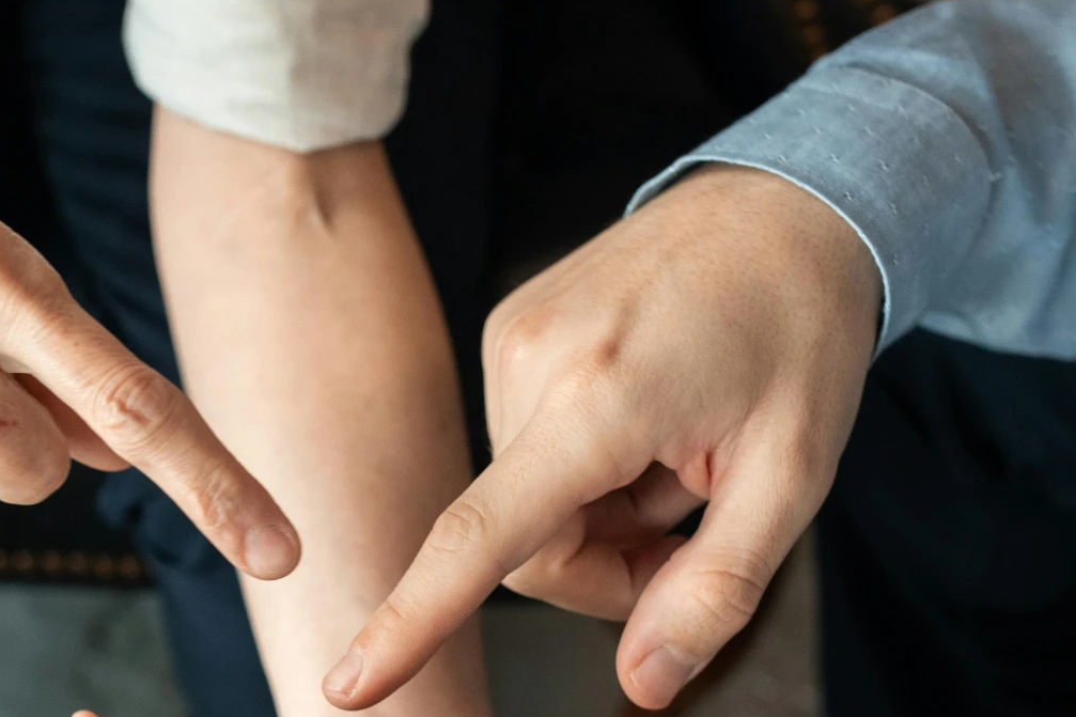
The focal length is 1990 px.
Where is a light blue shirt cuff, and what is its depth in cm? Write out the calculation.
Location: (868, 173)
Edges: (752, 112), (973, 231)
Size in pixels = √((973 - 752)² + (231 - 112)²) = 251 px
Real size ≈ 8.3 cm
Depth = focal length × real size / size in pixels = 1990 × 8.3 / 251 = 65.8 cm
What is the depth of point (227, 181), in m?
0.79
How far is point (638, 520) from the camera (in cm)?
66.2
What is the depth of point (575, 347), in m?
0.60
